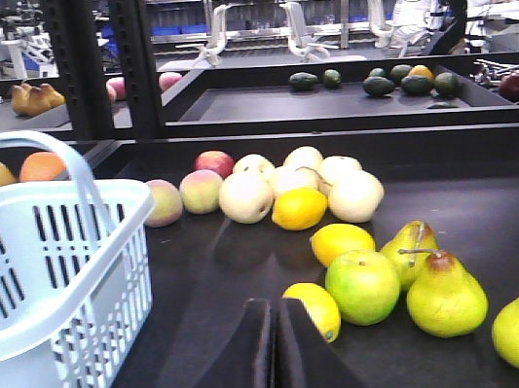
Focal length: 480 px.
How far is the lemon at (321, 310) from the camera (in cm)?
52.6
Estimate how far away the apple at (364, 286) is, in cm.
51.7
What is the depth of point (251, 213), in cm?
75.3
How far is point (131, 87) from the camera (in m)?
0.973
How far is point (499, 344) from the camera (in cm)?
45.4
